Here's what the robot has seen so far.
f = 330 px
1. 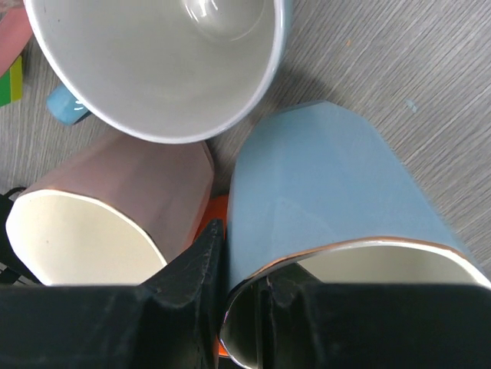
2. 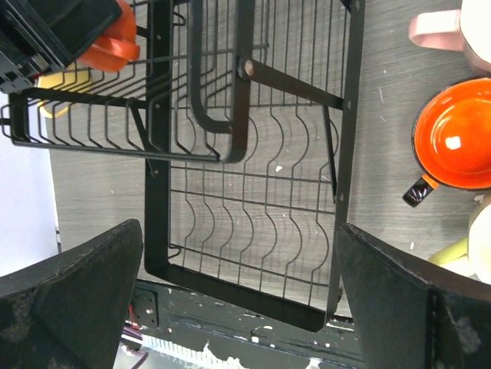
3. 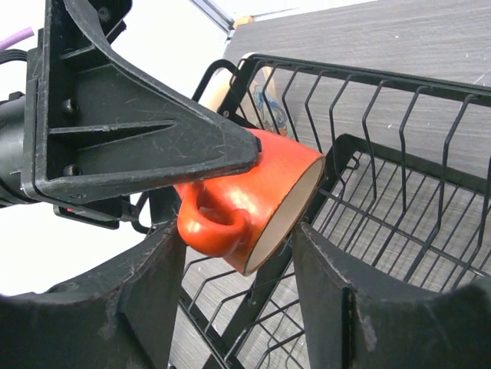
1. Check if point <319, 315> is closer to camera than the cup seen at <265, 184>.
Yes.
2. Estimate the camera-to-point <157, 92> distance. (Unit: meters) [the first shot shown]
Point <157, 92> sits about 0.134 metres away.
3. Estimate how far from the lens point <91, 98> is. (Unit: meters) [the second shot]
Close to 0.388 metres.
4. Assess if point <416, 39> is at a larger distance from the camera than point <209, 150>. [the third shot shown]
Yes.
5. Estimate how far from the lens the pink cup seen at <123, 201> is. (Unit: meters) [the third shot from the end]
Its depth is about 0.136 metres.
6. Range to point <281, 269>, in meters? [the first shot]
I'd say 0.089 metres.
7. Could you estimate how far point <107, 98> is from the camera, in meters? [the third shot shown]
About 0.141 metres.
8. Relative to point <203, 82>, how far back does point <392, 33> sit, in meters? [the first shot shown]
Point <392, 33> sits 0.029 metres further back.
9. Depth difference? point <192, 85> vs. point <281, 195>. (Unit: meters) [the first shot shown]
By about 0.045 metres.
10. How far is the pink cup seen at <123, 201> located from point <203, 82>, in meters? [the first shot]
Somewhere around 0.062 metres.
